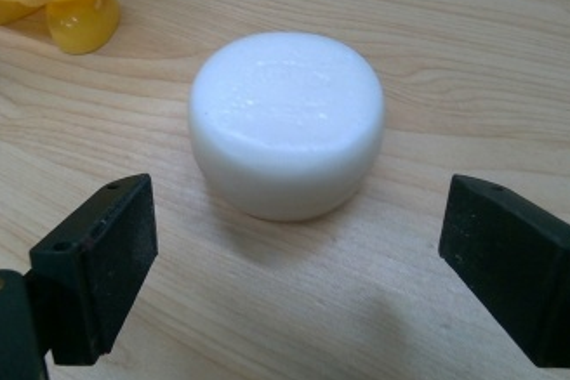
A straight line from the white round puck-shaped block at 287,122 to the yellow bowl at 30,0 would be 12.6 centimetres long.
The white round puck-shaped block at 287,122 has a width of 6.0 centimetres.
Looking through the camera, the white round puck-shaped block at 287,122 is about 11.3 centimetres away.
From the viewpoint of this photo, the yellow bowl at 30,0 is 15.5 centimetres away.
